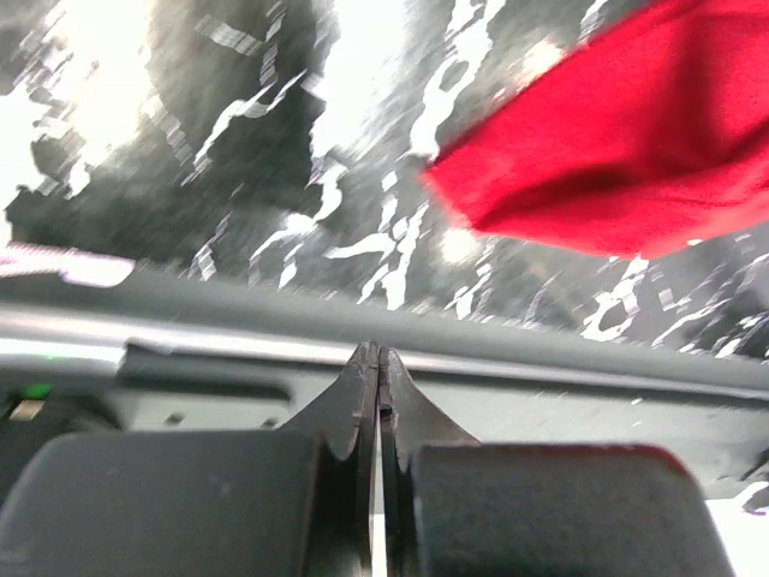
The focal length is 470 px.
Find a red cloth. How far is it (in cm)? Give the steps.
Location: (631, 153)
Edge pixels: (598, 37), (598, 254)
Span in pixels = 254 - 37 = 217 px
True span ≈ 8.3 cm
Depth = focal length × true span / span in pixels = 470 × 8.3 / 217 = 18.0 cm
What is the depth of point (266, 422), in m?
0.222
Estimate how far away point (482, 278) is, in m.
0.203
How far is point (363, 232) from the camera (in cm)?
17.5
